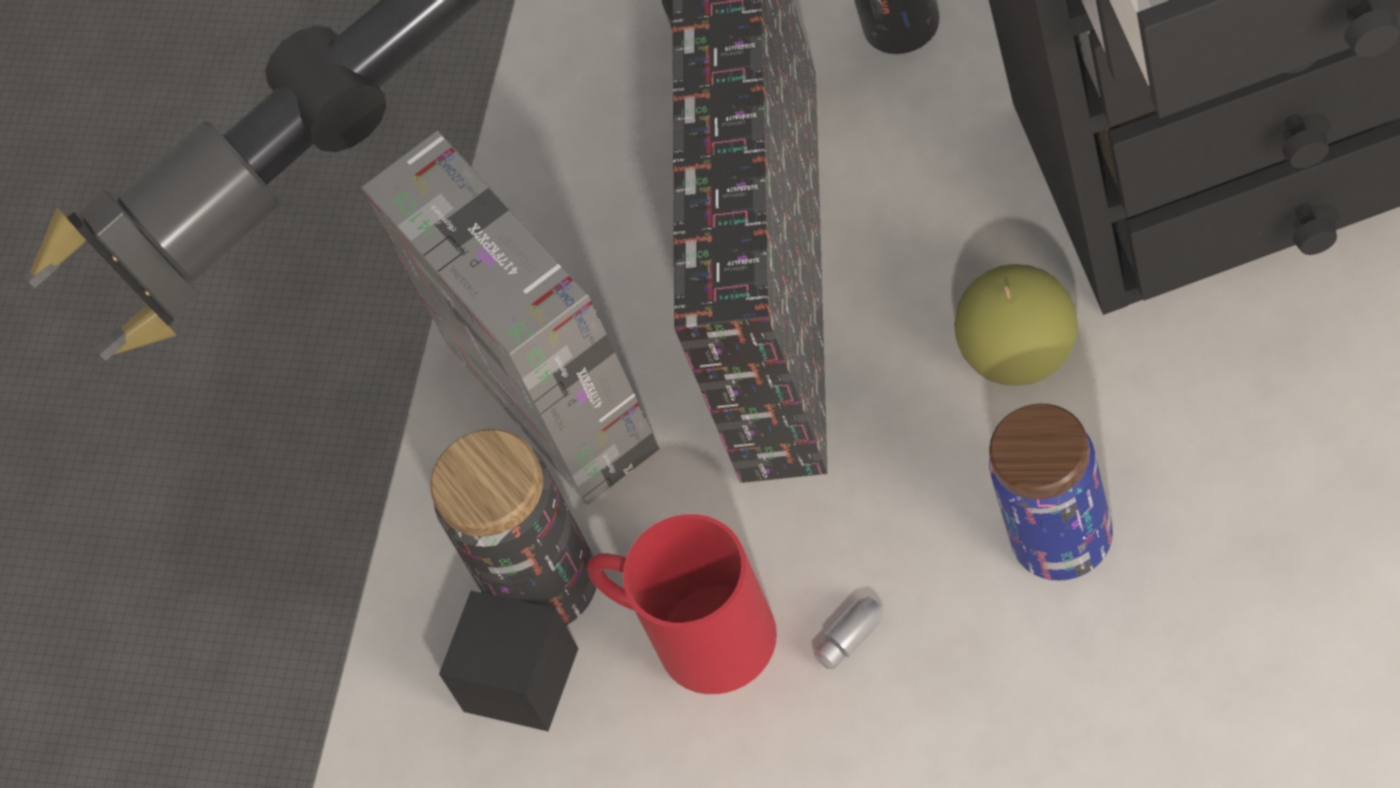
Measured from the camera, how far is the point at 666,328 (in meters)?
2.310

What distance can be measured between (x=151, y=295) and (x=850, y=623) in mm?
500

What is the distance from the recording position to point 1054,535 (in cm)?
210.3

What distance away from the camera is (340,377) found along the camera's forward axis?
309.0cm

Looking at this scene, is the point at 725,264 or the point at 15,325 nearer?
the point at 725,264

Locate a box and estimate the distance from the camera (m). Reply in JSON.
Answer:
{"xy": [750, 231], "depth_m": 2.092}

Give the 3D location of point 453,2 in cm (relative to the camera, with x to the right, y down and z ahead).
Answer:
(-15.7, -25.0, 224.3)

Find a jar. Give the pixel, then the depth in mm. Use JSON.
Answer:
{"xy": [1050, 492], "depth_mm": 2061}

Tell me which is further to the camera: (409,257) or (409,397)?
(409,397)

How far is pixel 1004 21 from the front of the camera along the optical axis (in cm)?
217.8

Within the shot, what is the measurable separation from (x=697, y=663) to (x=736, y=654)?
2.4cm

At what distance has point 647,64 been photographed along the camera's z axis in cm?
241.6

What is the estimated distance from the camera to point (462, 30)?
3247mm

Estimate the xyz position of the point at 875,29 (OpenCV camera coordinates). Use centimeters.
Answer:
(11.7, -24.4, 235.2)

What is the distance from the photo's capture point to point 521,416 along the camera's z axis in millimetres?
2245

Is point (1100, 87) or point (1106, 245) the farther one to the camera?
point (1106, 245)

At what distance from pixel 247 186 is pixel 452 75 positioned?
100.4 cm

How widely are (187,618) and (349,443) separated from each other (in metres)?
0.206

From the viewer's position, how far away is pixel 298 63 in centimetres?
225.1
